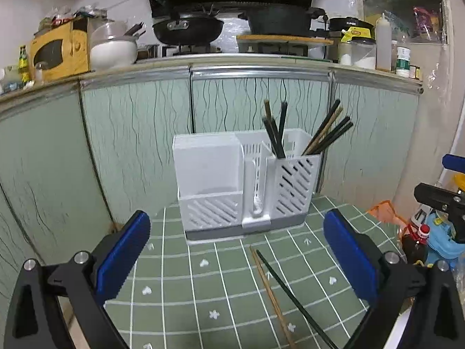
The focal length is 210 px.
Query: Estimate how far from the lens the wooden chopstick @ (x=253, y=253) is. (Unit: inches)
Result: 13.7
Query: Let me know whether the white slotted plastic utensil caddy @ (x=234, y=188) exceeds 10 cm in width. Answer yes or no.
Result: Yes
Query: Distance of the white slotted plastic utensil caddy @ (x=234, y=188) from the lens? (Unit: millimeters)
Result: 346
